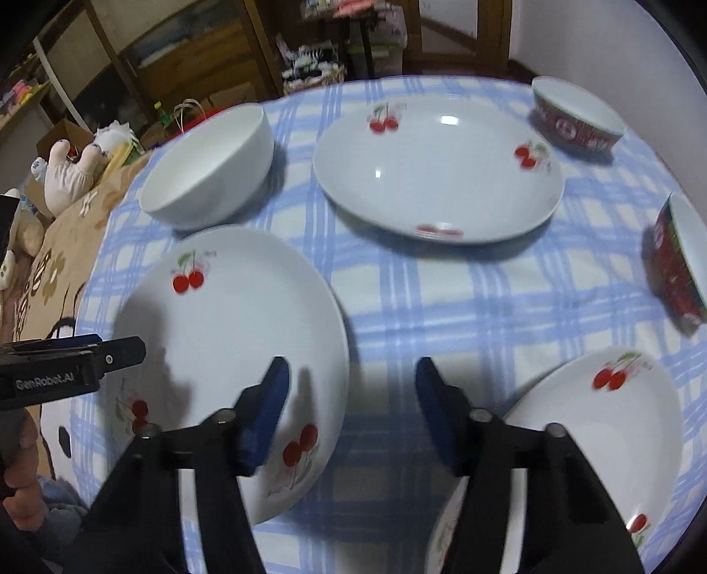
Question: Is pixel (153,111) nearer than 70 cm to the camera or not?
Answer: Nope

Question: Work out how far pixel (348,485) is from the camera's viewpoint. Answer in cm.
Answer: ~11.4 cm

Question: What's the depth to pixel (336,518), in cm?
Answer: ~10.7 cm

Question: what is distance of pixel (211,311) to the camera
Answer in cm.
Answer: ~17.1 cm

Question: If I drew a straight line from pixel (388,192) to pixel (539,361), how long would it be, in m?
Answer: ~0.148 m

